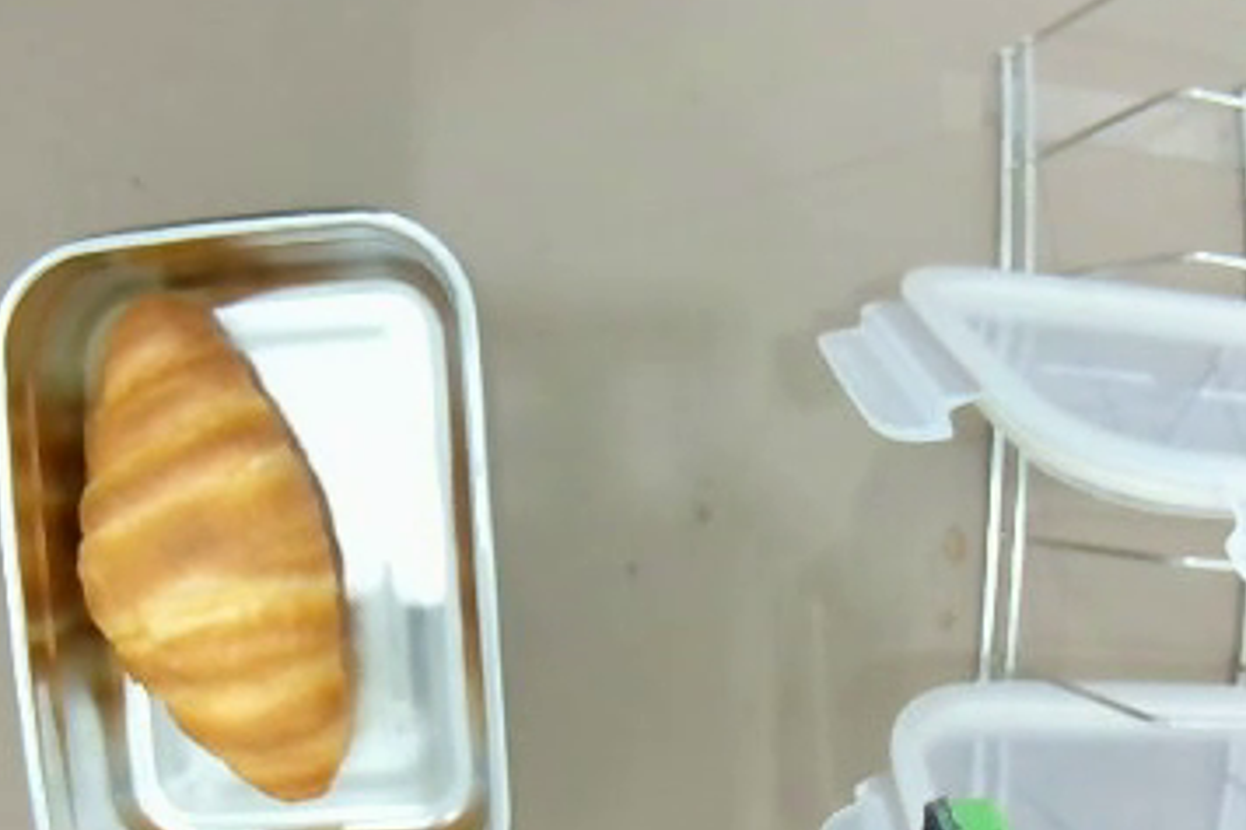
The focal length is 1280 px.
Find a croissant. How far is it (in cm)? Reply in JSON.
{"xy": [208, 548], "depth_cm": 32.3}
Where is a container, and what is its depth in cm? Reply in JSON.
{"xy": [348, 313], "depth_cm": 36.3}
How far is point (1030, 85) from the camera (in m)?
0.36
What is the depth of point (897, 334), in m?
0.28
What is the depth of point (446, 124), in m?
0.36
